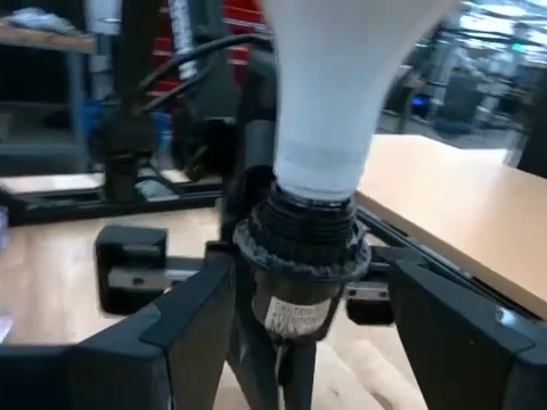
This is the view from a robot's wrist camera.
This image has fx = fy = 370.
- how much to nudge the hand left or right for the bulb
- 0.8 centimeters to the right
- The bulb — how far ahead of the fingertips along the approach axis?
- approx. 2.0 centimeters
